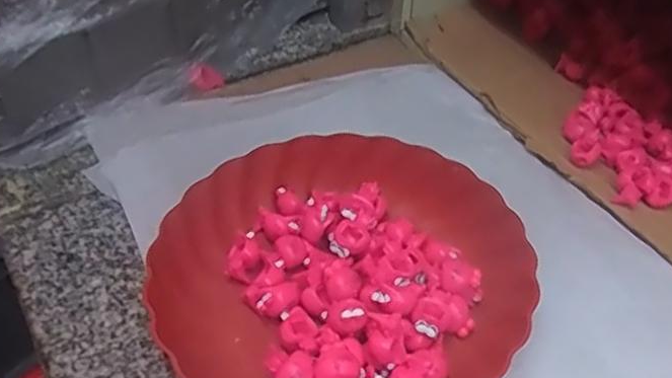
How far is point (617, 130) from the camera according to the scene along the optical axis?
21.63 inches

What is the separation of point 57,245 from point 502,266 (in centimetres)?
32.7

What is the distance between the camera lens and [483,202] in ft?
1.542

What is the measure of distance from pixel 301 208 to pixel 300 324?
10.5 centimetres

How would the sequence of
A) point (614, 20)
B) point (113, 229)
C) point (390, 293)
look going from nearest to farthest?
point (390, 293) < point (113, 229) < point (614, 20)

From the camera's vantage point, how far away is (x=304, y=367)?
379mm

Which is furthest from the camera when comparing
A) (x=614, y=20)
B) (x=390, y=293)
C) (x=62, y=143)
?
(x=614, y=20)

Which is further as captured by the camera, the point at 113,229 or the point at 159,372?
the point at 113,229

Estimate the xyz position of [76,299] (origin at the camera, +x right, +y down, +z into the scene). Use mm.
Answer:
(-179, 77, 470)

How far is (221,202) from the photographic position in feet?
1.571

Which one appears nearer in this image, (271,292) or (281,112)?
(271,292)

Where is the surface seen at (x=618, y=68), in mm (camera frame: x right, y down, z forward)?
(262, -112, 595)

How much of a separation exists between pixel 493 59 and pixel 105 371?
17.61 inches

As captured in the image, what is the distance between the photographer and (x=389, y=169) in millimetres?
513

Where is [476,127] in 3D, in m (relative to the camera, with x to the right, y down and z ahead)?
(0.127, -0.055, 0.585)

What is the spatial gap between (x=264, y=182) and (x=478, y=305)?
18.1cm

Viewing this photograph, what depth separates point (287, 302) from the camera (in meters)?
0.431

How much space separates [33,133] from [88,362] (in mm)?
228

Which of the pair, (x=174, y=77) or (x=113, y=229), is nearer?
(x=113, y=229)

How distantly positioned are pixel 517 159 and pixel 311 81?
0.206 meters

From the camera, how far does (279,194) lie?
503mm

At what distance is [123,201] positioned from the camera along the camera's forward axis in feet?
1.776

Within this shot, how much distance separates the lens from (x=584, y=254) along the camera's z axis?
0.469m
